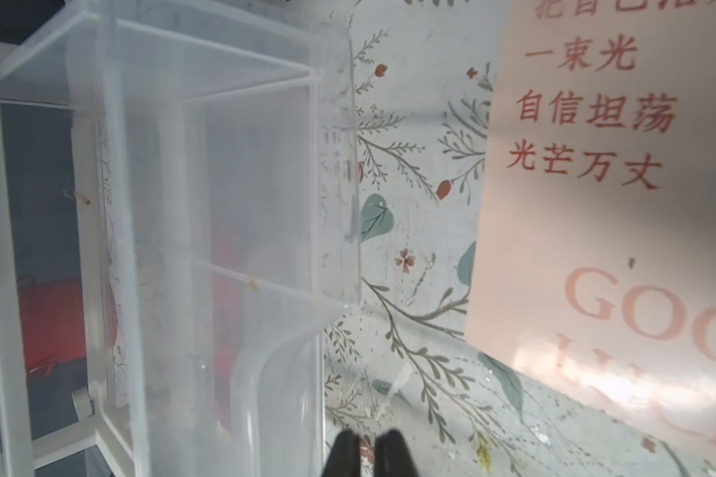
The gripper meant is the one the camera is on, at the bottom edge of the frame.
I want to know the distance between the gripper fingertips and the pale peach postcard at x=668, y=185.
about 0.109 metres
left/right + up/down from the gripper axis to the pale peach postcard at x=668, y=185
0.087 metres right, then 0.040 metres up
